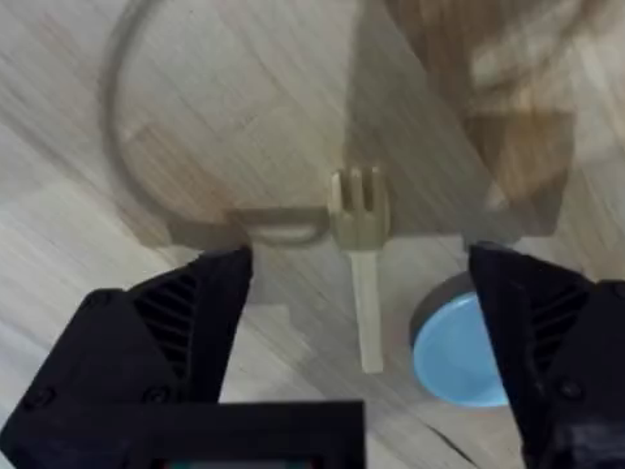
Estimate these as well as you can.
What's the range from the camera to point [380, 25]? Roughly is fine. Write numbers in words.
Sixteen centimetres.
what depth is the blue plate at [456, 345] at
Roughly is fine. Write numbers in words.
Twenty-three centimetres.
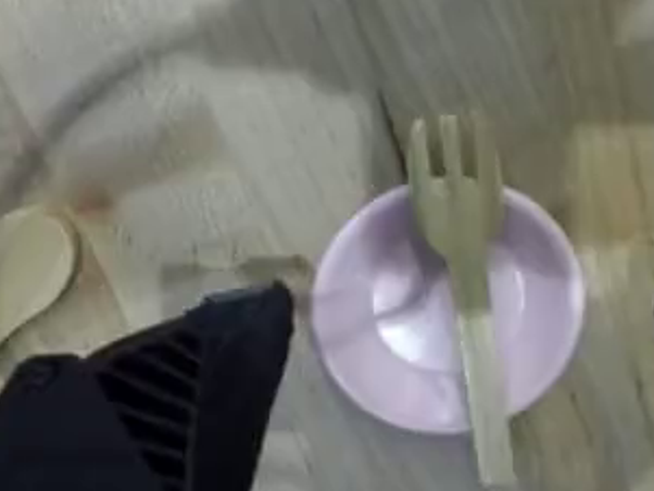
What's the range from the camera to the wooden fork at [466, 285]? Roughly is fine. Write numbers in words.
Twenty-two centimetres.
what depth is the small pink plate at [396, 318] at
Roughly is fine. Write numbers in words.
Twenty-four centimetres.
